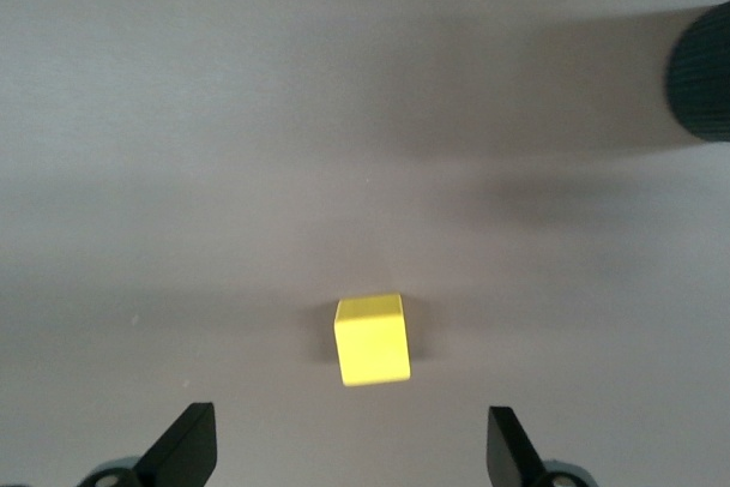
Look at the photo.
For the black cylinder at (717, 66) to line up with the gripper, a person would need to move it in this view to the left.
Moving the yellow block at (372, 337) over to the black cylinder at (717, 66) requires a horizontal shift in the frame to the right.
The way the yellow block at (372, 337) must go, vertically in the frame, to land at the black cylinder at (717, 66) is up.
